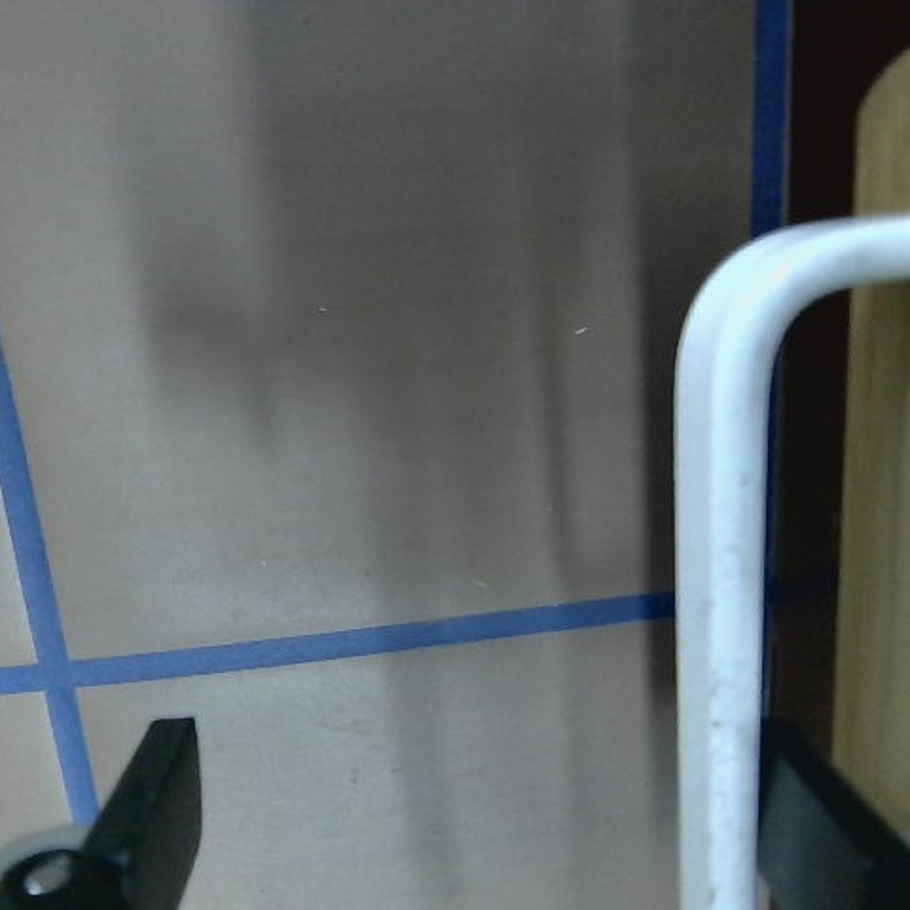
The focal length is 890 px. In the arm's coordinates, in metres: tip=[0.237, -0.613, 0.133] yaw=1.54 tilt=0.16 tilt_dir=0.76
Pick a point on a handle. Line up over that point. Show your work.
Handle: at (719, 569)
Spot straight below the gripper: (383, 445)
Offset right in the image ≈ 0.044 m
Offset up in the image ≈ 0.019 m, ignoring height (the point only appears below the landing spot because of the viewpoint)
Image right, in the arm's axes = (cos(yaw), sin(yaw)) = (cos(1.54), sin(1.54)) = (0.031, 1.000)
Image up, in the arm's axes = (-sin(yaw), cos(yaw)) = (-1.000, 0.031)
Move = offset right * image right + offset up * image up = 0.044 * (0.031, 1.000) + 0.019 * (-1.000, 0.031) = (-0.018, 0.045) m
Target = tip + move = (0.237, -0.613) + (-0.018, 0.045) = (0.219, -0.568) m
Length of the move = sqrt((-0.018)^2 + 0.045^2) = 0.048 m
Lined up before the move (within 0.02 m)? 0.048 >= 0.02, so no
